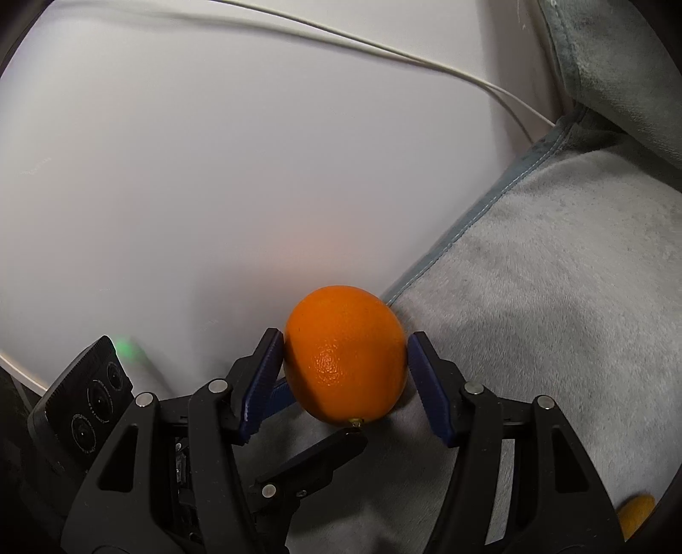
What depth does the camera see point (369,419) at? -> 10.5 cm
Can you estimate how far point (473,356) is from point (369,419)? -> 5.9 cm
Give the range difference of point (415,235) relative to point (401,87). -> 5.6 cm
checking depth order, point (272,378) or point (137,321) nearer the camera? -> point (272,378)
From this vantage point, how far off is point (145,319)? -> 13.2 cm
